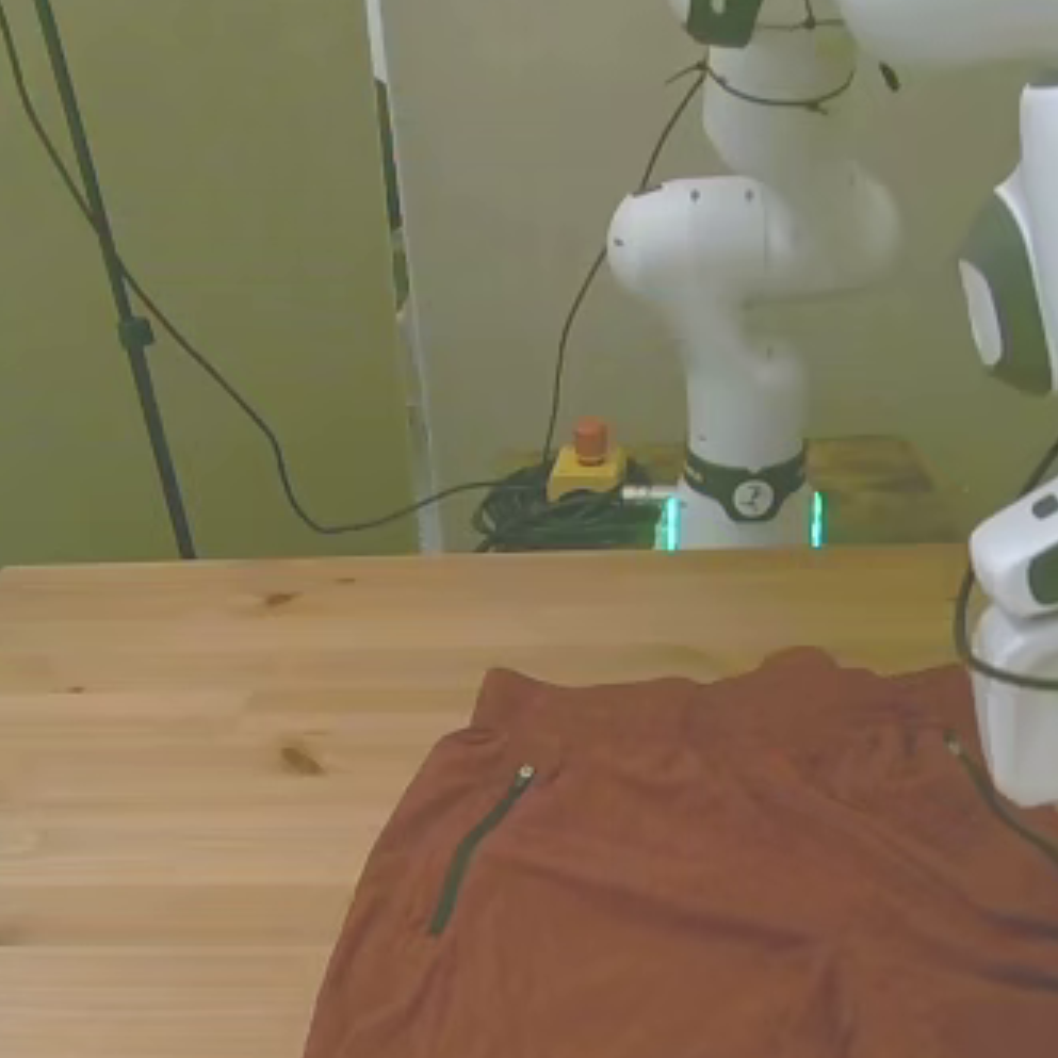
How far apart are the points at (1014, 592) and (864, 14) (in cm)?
34.5
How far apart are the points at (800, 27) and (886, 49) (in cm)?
16.3
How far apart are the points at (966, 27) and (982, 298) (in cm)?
20.2
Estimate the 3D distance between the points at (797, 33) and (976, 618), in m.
0.477
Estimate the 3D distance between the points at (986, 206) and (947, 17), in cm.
16.7
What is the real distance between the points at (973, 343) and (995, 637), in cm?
15.4
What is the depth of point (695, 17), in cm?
76.7
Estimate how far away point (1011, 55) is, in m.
0.612
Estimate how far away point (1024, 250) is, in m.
0.455
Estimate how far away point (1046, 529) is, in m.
0.439
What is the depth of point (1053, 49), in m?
0.603
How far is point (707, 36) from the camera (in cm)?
78.0
